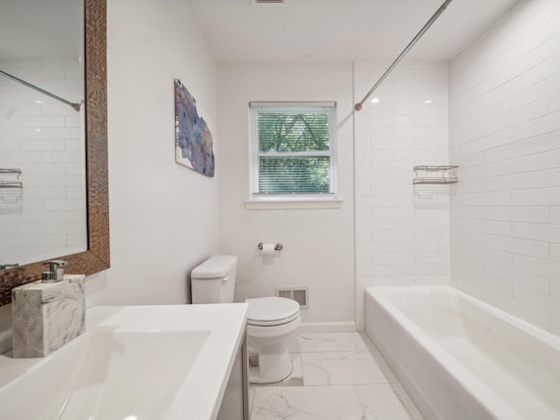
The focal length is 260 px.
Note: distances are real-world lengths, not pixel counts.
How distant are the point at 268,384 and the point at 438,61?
9.70 ft

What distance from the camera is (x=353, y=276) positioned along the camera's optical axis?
2.29m

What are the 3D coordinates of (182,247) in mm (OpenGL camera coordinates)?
(-566, -220, -1520)

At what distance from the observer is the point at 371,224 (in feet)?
7.48

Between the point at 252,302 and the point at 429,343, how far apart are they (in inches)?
44.2

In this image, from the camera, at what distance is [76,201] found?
774mm

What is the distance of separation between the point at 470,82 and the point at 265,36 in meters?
1.68

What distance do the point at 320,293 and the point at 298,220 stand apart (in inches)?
27.1

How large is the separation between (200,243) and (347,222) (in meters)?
1.27

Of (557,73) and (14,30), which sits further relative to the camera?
(557,73)

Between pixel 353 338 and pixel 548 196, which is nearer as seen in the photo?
pixel 548 196

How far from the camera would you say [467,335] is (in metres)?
1.88

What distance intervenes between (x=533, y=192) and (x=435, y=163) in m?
0.85

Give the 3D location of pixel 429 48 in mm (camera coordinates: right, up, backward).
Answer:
(1251, 1344, -2074)

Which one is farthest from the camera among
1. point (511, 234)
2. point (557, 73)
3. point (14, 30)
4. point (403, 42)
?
point (403, 42)

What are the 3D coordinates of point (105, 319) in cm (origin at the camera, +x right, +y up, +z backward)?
(-52, -33, -79)

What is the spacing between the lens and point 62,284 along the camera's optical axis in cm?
61

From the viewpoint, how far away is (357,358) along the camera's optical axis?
1881 mm

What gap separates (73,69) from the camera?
30.1 inches

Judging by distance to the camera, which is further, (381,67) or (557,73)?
(381,67)

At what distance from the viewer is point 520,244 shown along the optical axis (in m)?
1.59

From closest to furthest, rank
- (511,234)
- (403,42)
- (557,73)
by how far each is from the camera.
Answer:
(557,73), (511,234), (403,42)

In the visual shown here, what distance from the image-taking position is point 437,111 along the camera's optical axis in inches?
89.1
